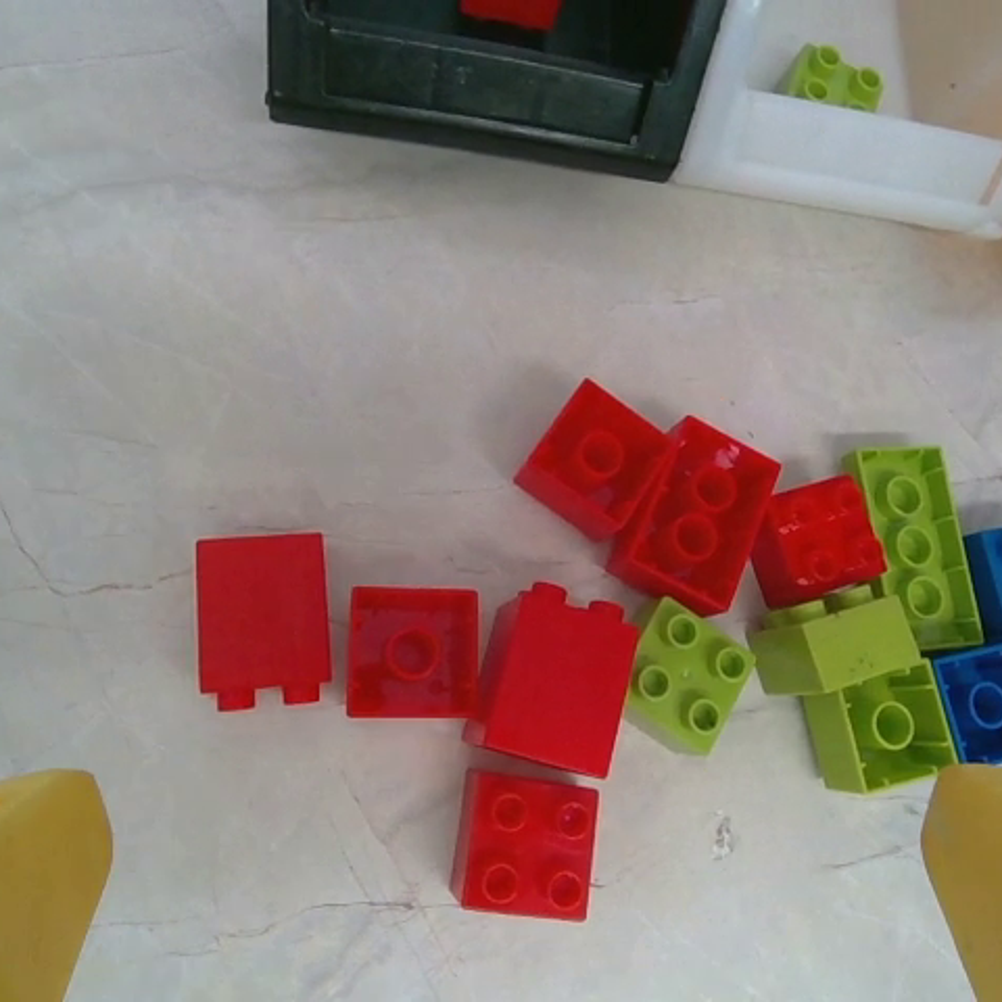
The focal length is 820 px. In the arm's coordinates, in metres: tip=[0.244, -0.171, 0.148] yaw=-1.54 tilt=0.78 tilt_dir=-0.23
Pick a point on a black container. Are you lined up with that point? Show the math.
Black container: pixel (595, 94)
Spot straight below the gripper: (387, 777)
Offset right in the image ≈ 0.047 m
Offset up in the image ≈ 0.186 m
Image right, in the arm's axes = (cos(yaw), sin(yaw)) = (cos(-1.54), sin(-1.54)) = (0.031, -1.000)
Image up, in the arm's axes = (-sin(yaw), cos(yaw)) = (1.000, 0.031)
Move = offset right × image right + offset up × image up = 0.047 × (0.031, -1.000) + 0.186 × (1.000, 0.031) = (0.187, -0.041) m
Target = tip + move = (0.244, -0.171) + (0.187, -0.041) = (0.431, -0.212) m
Distance to move = √(0.187² + (-0.041)²) = 0.191 m
Lined up (within 0.02 m)? 0.191 ≥ 0.02, so no
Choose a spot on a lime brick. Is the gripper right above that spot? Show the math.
Lime brick: pixel (689, 679)
Spot straight below the gripper: (387, 777)
Offset right in the image ≈ 0.077 m
Offset up in the image ≈ 0.024 m
Image right, in the arm's axes = (cos(yaw), sin(yaw)) = (cos(-1.54), sin(-1.54)) = (0.031, -1.000)
Image up, in the arm's axes = (-sin(yaw), cos(yaw)) = (1.000, 0.031)
Move = offset right × image right + offset up × image up = 0.077 × (0.031, -1.000) + 0.024 × (1.000, 0.031) = (0.026, -0.076) m
Target = tip + move = (0.244, -0.171) + (0.026, -0.076) = (0.270, -0.247) m
Distance to move = √(0.026² + (-0.076)²) = 0.080 m
Lined up (within 0.02 m)? 0.080 ≥ 0.02, so no
